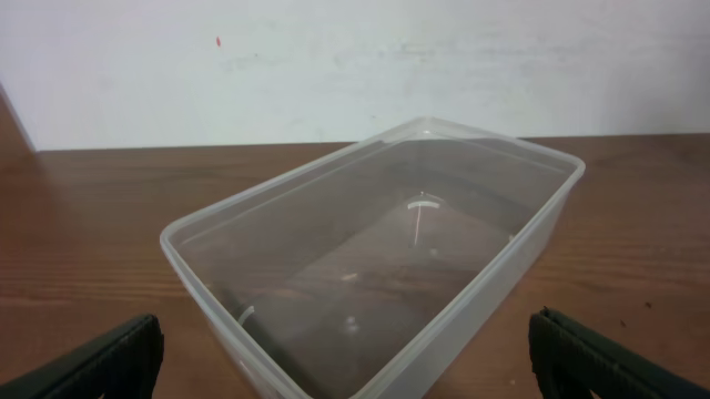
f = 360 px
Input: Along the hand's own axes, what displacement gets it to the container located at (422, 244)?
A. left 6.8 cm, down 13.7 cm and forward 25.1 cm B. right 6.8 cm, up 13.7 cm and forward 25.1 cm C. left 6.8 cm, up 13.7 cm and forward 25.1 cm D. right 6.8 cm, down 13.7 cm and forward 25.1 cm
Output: D
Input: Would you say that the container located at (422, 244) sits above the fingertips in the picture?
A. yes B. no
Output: A
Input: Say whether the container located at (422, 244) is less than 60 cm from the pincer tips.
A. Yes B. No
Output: A
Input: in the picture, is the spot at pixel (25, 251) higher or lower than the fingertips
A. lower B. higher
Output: B
